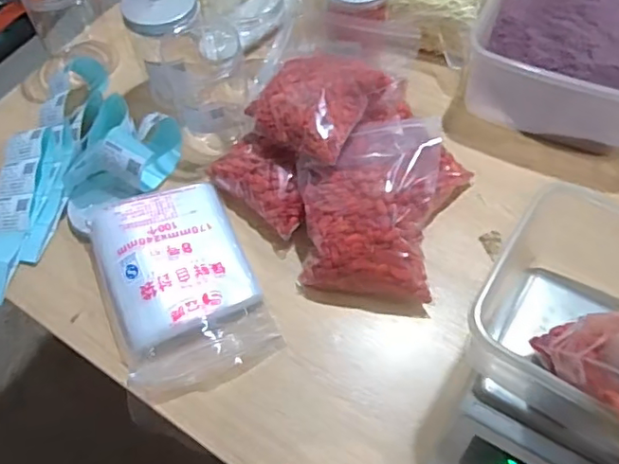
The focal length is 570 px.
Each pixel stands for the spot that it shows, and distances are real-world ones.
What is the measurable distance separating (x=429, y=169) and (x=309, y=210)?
14.2 cm

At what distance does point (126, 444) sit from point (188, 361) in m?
0.876

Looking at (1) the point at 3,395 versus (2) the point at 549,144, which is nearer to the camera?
(2) the point at 549,144

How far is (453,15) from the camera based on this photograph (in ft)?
2.605

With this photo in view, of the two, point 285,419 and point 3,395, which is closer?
point 285,419

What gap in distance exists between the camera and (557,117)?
0.736m

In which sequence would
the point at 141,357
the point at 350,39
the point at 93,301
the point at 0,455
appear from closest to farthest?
the point at 141,357 < the point at 93,301 < the point at 350,39 < the point at 0,455

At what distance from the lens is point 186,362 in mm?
614

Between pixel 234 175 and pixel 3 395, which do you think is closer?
pixel 234 175

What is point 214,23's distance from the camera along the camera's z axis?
783mm

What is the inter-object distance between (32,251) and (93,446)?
0.825 meters

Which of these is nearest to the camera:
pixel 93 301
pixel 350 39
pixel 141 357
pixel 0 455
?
pixel 141 357

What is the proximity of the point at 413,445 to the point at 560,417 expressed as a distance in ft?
0.475

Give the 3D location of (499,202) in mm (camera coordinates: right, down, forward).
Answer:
(235, -37, 732)

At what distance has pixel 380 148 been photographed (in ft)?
2.238

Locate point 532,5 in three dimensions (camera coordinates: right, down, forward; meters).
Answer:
(0.315, -0.322, 0.837)

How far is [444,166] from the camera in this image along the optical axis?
2.303 ft

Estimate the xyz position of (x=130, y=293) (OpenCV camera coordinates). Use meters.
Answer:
(-0.199, 0.068, 0.626)

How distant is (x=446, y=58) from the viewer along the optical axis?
0.817m

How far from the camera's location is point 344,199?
0.642 meters

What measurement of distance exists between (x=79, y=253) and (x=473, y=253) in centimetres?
48.2

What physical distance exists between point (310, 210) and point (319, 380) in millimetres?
187

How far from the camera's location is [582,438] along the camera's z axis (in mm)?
519
